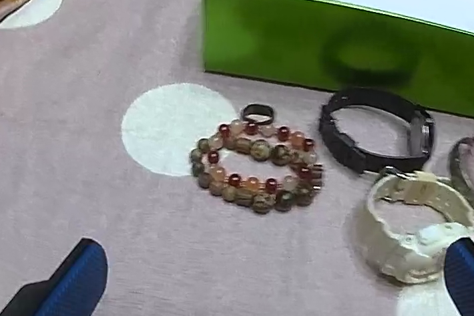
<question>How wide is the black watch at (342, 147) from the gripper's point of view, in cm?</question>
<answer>About 6.9cm</answer>
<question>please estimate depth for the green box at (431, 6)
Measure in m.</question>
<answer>About 0.355m</answer>
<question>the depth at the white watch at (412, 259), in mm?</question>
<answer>About 179mm</answer>
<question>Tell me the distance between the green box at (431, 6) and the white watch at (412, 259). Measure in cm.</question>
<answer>About 26.1cm</answer>
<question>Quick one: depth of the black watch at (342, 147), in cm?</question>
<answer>About 23.4cm</answer>
